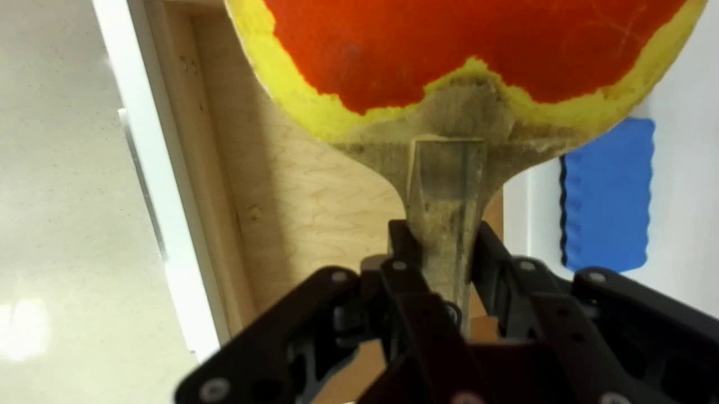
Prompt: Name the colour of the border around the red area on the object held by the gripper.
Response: Yellow

Prompt: Tell me the distance from the camera to the spot at (77, 261). No need to be exact.
Response: The range from the camera to the spot at (77, 261) is 40 centimetres.

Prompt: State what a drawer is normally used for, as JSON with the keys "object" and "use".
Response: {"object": "drawer", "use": "storing things"}

Prompt: Checking: how far is the spot at (172, 232) from the blue sponge at pixel (610, 196)? No need to be exact.
Response: The segment joining the spot at (172, 232) and the blue sponge at pixel (610, 196) has a length of 30 centimetres.

Prompt: What's the depth to the blue sponge at pixel (610, 196)? No need to be exact.
Response: From the look of it, the blue sponge at pixel (610, 196) is 27 centimetres from the camera.

Prompt: How far off is the spot at (435, 278) from whoever took this picture? No need to be exact.
Response: From the viewpoint of this photo, the spot at (435, 278) is 15 centimetres away.

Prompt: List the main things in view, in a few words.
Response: Painted paddle-like object, black gripper, open wooden drawer, blue sponge-like block, pale floor

